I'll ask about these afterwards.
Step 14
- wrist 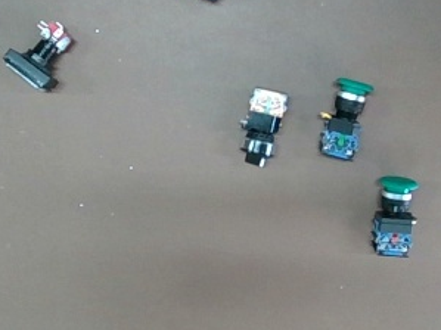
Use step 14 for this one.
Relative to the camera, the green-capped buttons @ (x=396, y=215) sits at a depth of 58.8 cm.
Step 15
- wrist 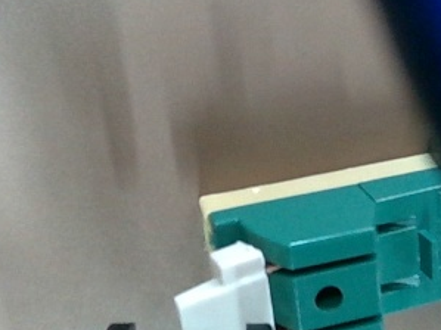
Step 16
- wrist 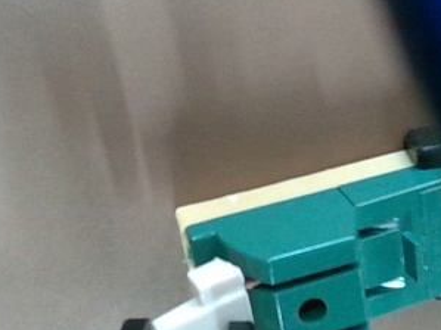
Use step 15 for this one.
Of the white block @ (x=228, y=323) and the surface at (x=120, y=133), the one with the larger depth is the surface at (x=120, y=133).
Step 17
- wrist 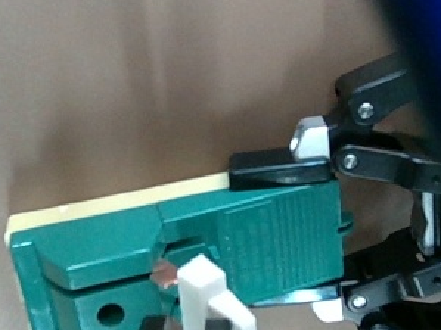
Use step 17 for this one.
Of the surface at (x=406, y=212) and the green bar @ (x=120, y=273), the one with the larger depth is the surface at (x=406, y=212).
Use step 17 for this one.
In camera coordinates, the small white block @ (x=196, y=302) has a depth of 16.2 cm.
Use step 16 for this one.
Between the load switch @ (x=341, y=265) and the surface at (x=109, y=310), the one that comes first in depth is the load switch @ (x=341, y=265).
